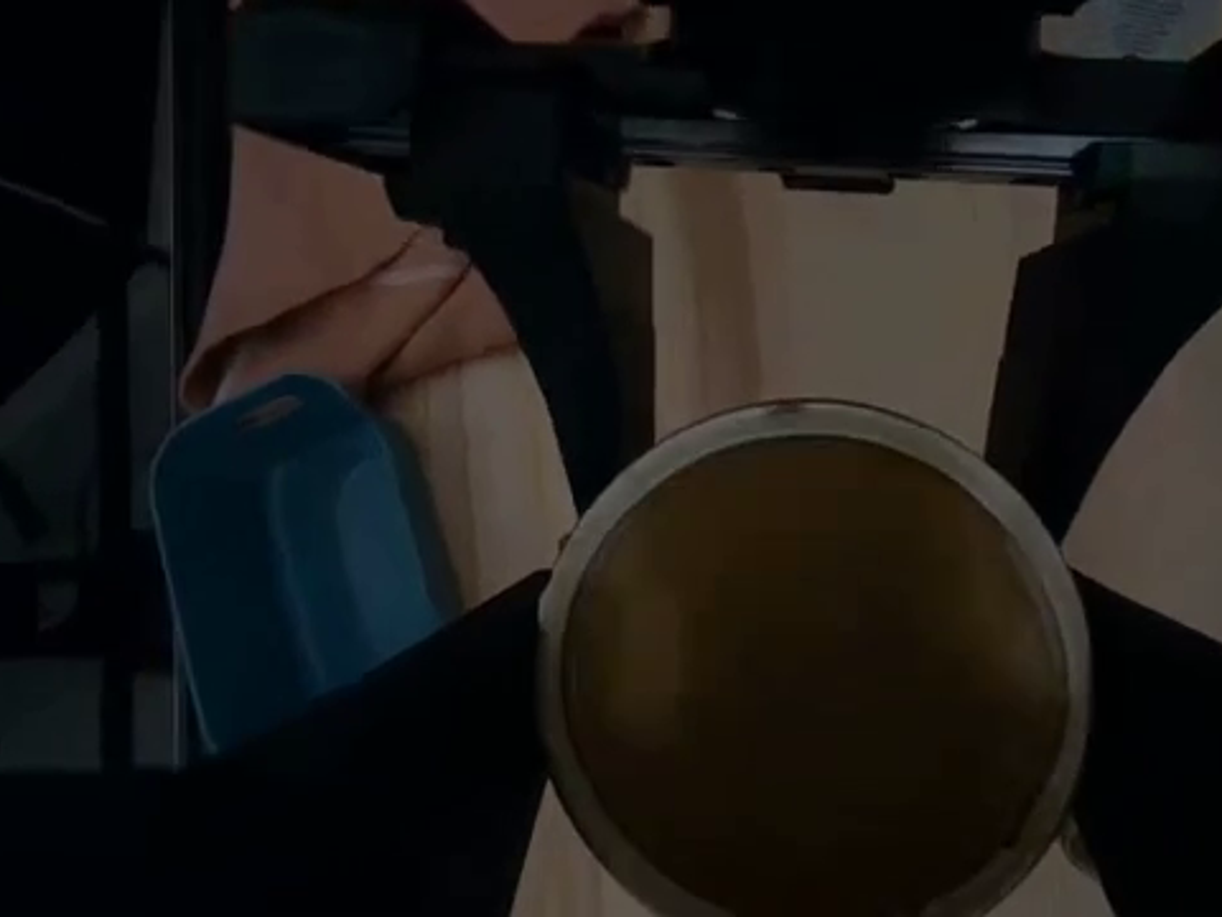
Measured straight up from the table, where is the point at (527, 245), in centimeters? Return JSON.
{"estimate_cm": 24.1}
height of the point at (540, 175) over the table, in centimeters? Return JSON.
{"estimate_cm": 24.8}
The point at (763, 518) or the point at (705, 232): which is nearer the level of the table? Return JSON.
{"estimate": "point at (705, 232)"}
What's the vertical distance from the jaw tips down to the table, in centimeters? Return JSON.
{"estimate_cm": 23.8}
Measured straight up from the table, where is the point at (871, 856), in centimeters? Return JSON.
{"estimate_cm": 25.4}
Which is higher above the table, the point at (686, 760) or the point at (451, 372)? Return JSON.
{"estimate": "point at (686, 760)"}
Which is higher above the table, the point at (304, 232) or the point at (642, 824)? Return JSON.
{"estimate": "point at (642, 824)"}
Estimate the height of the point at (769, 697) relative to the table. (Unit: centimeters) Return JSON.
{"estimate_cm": 25.4}
